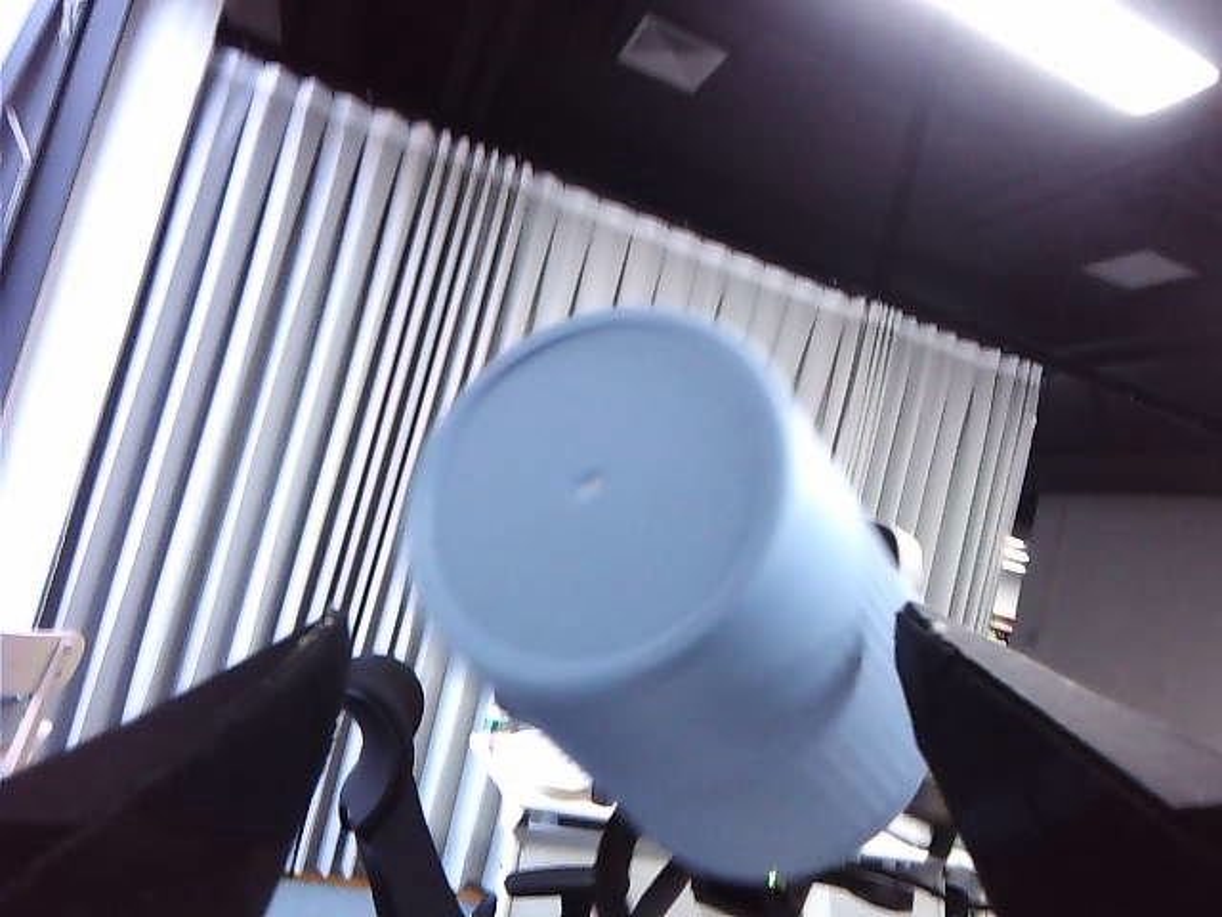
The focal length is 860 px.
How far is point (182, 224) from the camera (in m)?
2.89
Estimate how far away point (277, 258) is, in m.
2.99
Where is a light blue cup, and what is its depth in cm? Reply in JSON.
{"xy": [650, 591], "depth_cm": 11.3}
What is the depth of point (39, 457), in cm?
266.3
